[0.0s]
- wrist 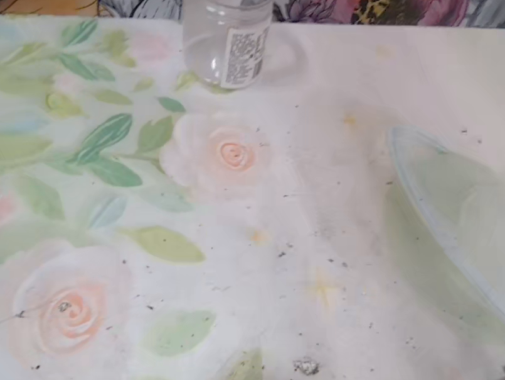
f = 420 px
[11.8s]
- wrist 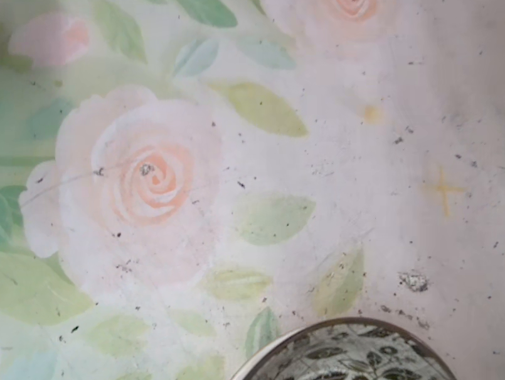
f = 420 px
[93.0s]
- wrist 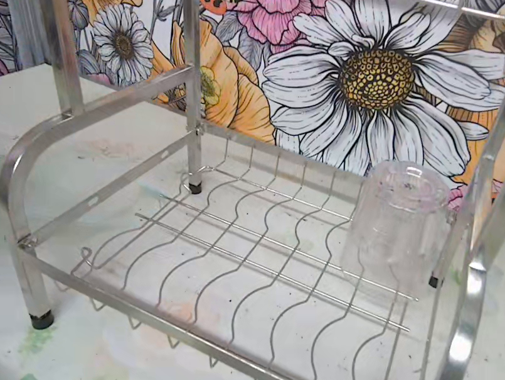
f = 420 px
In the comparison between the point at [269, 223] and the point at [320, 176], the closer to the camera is the point at [269, 223].
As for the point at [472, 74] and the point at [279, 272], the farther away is the point at [472, 74].
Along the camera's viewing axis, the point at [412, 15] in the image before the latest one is 295 mm out.
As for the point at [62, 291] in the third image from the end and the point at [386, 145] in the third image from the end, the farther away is the point at [386, 145] in the third image from the end.
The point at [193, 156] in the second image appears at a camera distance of 255 mm.
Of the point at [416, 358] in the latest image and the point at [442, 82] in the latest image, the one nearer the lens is the point at [416, 358] in the latest image.
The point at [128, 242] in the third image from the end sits 325 mm from the camera.
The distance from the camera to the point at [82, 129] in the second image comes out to 256 mm.
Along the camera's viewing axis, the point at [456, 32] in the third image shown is 498 mm out.
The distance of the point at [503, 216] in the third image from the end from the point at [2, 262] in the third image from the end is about 430 mm.
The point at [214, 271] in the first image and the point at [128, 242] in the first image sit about 66 mm from each other.
